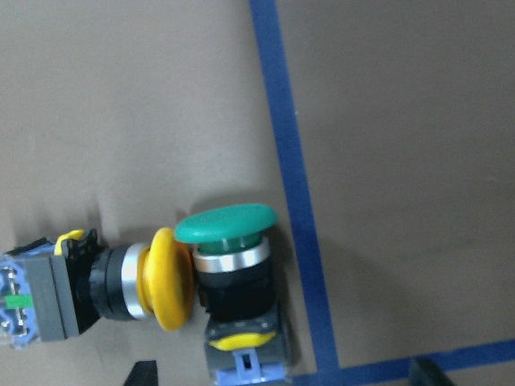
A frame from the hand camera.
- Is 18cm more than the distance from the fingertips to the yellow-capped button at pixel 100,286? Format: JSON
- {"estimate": true}
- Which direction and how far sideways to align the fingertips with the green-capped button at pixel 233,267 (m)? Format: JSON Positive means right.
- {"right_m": -0.019}
